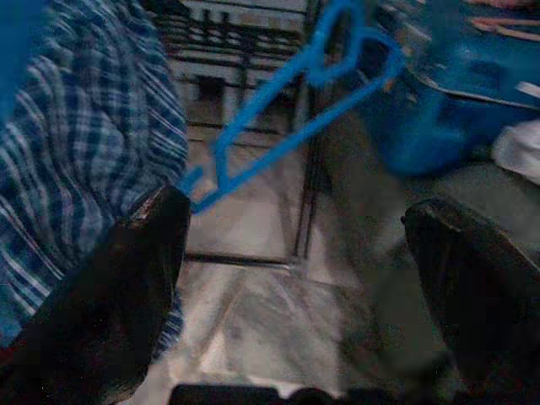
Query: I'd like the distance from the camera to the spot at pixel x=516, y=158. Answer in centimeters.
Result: 48.7 cm.
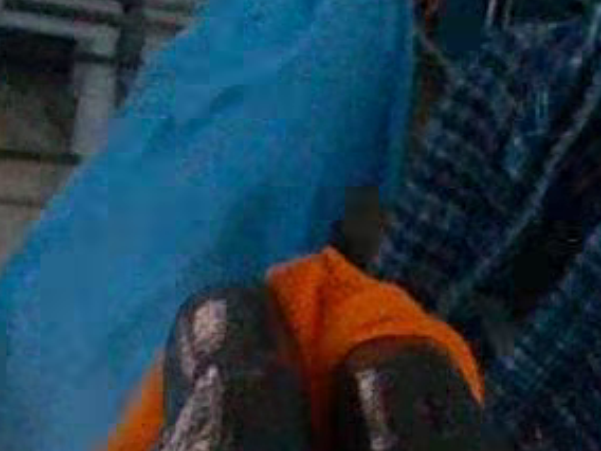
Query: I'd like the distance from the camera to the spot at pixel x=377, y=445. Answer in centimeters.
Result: 6.7 cm.
